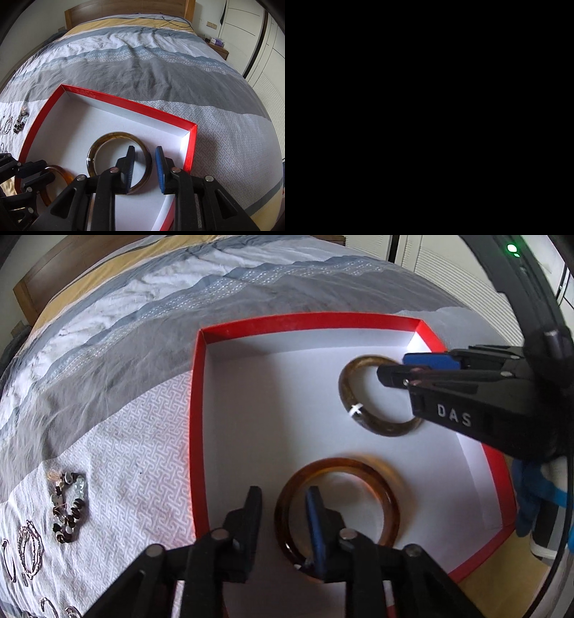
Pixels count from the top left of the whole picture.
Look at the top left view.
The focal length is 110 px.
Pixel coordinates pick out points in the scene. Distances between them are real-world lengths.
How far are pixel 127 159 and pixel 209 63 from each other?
1.207 ft

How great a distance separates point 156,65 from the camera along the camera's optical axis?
0.230m

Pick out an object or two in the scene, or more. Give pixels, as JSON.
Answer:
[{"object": "wooden headboard", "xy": [124, 8]}]

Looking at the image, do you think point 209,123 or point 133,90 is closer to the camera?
point 209,123

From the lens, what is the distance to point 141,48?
295 mm

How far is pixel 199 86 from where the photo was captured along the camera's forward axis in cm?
19.7

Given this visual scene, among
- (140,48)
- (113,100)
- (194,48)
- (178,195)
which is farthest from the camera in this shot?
(194,48)

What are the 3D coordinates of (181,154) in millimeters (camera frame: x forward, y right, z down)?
(119, 42, 39)

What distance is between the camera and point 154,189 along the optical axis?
0.342 feet

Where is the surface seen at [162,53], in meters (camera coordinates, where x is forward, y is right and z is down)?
(0.286, 0.055, -0.208)

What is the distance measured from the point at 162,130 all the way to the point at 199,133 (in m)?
0.051

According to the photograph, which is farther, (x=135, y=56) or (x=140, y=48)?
(x=140, y=48)

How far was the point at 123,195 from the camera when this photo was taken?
10.0cm

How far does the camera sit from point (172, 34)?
55.7 centimetres

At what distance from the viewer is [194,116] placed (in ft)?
0.495

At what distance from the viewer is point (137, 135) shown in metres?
0.134

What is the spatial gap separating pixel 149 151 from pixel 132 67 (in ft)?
0.614

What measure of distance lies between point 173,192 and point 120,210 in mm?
74
